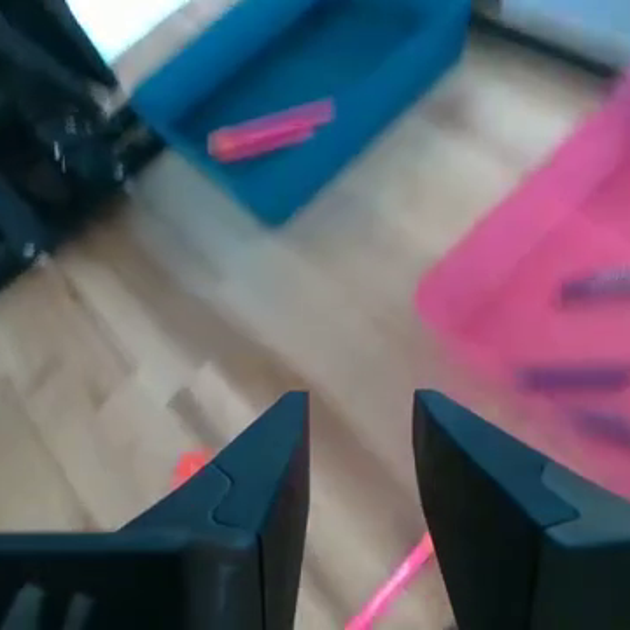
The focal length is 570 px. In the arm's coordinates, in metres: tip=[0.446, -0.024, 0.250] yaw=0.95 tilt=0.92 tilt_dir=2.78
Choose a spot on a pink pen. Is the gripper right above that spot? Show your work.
Pink pen: at (413, 567)
Where the gripper would land: (479, 563)
Error right in the image ≈ -0.036 m
Error up in the image ≈ -0.001 m
Image right, in the arm's axes = (cos(yaw), sin(yaw)) = (cos(0.95), sin(0.95)) = (0.582, 0.813)
Image up, in the arm's axes = (-sin(yaw), cos(yaw)) = (-0.813, 0.582)
Move = error right × image right + error up × image up = -0.036 × (0.582, 0.813) + (-0.001) × (-0.813, 0.582) = (-0.020, -0.030) m
New position = tip + move = (0.446, -0.024) + (-0.020, -0.030) = (0.426, -0.054) m
Distance to move = √((-0.020)² + (-0.030)²) = 0.036 m
Lined up (within 0.02 m)? 0.036 ≥ 0.02, so no
